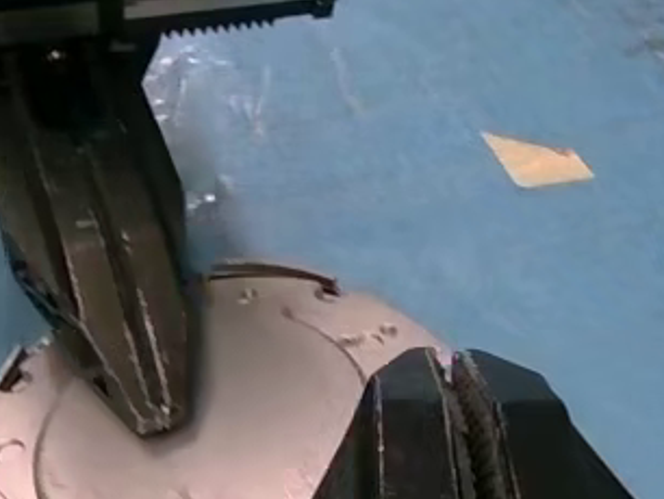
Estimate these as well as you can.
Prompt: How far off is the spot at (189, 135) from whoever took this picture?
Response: 27.7 cm

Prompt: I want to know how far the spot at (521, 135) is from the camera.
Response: 27.2 cm

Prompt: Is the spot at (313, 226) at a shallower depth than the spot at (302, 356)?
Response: no

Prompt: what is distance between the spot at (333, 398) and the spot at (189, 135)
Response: 15.2 cm

